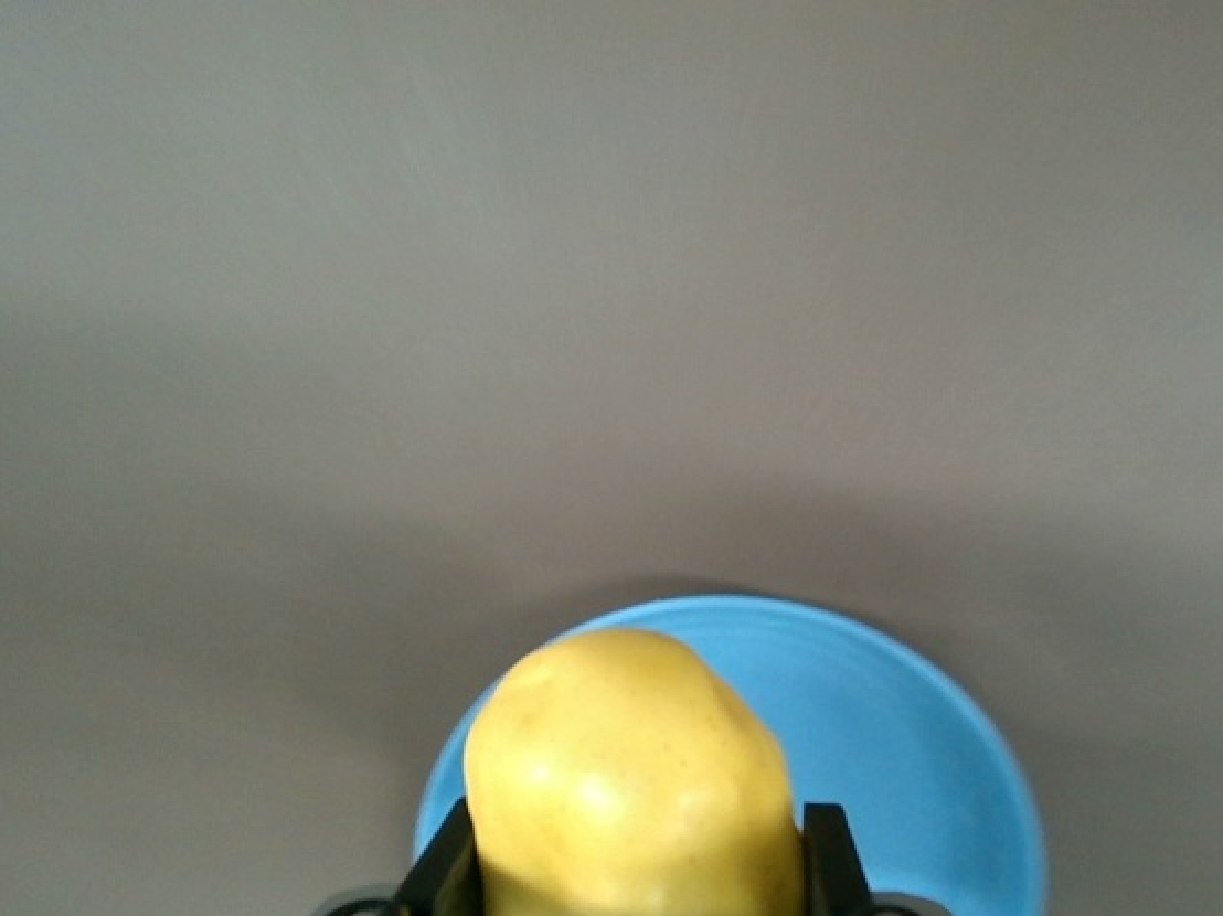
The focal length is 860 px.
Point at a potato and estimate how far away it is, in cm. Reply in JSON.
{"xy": [625, 782], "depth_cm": 12.5}
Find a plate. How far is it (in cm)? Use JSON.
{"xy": [879, 733], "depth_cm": 27.4}
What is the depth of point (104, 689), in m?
0.289
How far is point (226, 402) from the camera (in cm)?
26.6
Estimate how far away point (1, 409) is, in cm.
26.9
